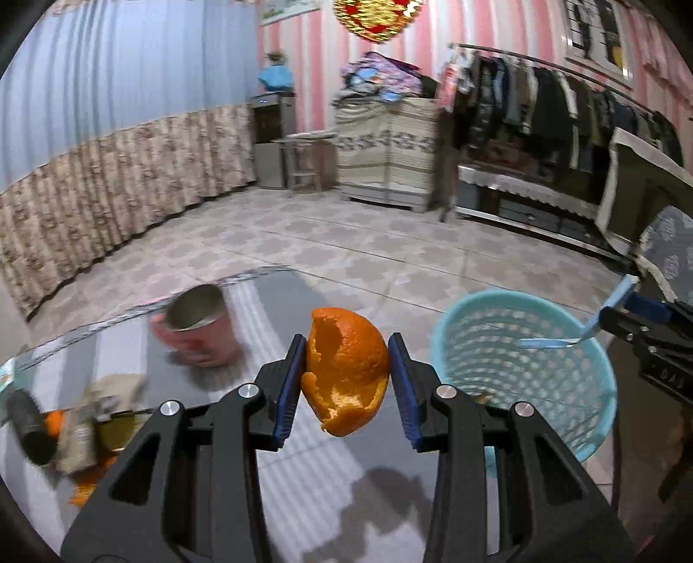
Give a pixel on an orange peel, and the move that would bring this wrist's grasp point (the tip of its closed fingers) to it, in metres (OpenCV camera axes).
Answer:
(347, 372), offset (0.000, 0.002, -0.032)

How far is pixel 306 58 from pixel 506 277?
8.572 feet

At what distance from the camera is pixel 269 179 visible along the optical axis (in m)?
2.593

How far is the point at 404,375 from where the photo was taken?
86 mm

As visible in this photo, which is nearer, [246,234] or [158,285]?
[158,285]

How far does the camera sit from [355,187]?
2049 millimetres

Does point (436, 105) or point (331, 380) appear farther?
point (436, 105)

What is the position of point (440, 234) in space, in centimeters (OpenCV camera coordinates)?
(59.7, -26.7, 162.4)

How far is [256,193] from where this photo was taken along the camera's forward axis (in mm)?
2496

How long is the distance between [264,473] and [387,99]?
6.370 ft

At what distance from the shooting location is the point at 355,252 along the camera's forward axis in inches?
56.35

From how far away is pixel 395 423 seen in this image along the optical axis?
201 millimetres

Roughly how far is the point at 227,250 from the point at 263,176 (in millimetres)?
1436

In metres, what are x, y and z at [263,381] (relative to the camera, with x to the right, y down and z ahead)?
(-0.028, 0.036, 0.083)

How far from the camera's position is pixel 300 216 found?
190.4 centimetres

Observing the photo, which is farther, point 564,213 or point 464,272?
point 564,213

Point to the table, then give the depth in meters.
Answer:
(304, 476), 0.161 meters

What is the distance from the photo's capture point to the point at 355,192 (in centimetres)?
207.6

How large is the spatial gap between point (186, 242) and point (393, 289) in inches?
56.69
